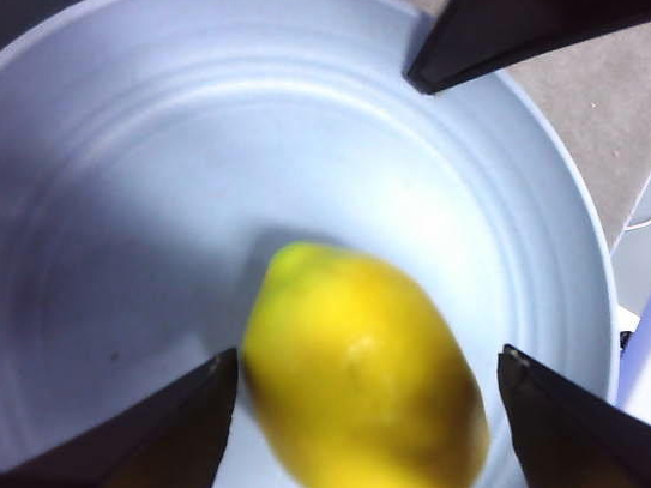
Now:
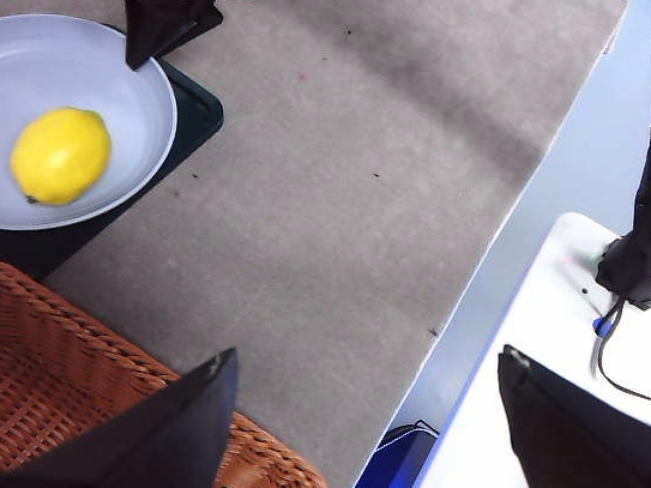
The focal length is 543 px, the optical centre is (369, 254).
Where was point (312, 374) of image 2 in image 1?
hidden
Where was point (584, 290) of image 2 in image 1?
out of view
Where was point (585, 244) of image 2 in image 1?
out of view
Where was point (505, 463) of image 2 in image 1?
out of view
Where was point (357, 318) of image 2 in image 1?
hidden
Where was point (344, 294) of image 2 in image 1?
hidden
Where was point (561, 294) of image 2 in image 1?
out of view
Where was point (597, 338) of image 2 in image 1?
out of view
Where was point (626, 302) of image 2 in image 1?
out of view
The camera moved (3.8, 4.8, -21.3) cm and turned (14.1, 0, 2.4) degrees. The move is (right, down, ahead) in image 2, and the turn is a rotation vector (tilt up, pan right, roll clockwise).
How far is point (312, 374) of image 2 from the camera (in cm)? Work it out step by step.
Match in image 1: hidden, so can't triangulate
Depth by eye ≈ 42.9 cm
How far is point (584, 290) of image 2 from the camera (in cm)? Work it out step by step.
Match in image 1: out of view, so can't triangulate
Depth by eye ≈ 51.2 cm
